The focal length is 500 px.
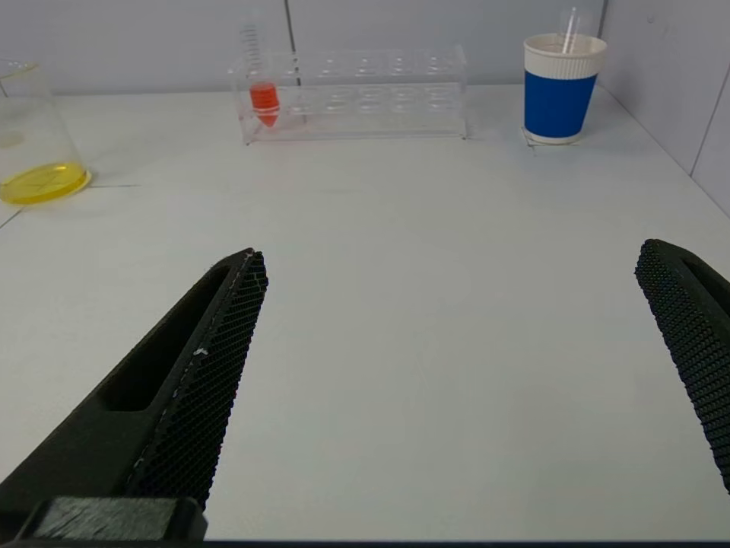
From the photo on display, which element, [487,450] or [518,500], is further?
[487,450]

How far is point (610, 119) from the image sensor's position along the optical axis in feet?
1.751

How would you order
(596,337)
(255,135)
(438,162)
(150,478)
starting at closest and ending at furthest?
1. (150,478)
2. (596,337)
3. (438,162)
4. (255,135)

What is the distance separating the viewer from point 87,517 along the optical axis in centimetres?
6.3

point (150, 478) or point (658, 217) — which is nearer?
point (150, 478)

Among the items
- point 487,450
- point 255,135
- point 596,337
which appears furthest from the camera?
point 255,135

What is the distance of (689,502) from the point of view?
0.202 m

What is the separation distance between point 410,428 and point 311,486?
5.5 cm

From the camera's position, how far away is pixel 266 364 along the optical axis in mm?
291

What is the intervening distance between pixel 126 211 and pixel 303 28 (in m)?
0.349

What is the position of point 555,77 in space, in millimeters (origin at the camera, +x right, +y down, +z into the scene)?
(177, -182, 445)

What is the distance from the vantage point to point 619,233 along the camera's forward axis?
36.4cm

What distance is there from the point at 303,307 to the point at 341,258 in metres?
0.057

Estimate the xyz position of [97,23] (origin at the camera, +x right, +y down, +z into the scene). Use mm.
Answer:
(-334, -315, 660)

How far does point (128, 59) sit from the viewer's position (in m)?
0.684

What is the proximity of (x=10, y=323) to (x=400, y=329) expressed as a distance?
0.252m

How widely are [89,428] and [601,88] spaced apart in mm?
690

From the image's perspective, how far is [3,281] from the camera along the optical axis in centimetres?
37.8

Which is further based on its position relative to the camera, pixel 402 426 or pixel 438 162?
pixel 438 162

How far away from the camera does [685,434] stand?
227 millimetres

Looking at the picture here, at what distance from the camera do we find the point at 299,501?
22.4 centimetres

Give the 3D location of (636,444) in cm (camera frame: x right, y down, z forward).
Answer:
(13.2, 8.3, 22.6)

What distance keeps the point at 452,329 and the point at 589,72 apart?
305 millimetres
